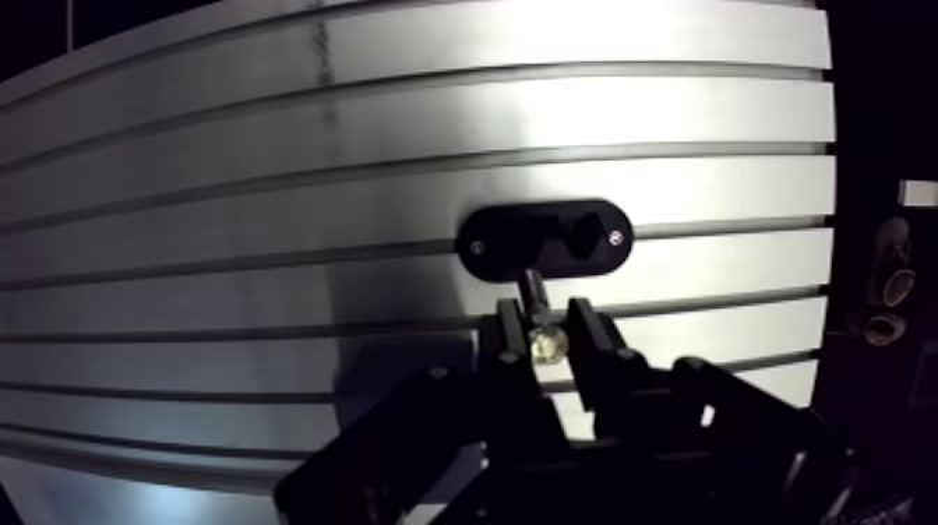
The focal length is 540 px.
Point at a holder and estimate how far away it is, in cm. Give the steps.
Pixel: (545, 240)
Edges: (454, 247), (635, 234)
Size in pixels = √((635 − 454)² + (247 − 234)²) = 181 px
Actual size ≈ 10.7 cm
Distance = focal length × actual size / size in pixels = 540 × 10.7 / 181 = 31.9 cm
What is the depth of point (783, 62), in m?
0.274
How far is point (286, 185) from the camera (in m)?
0.322
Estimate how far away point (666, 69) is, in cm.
28.9
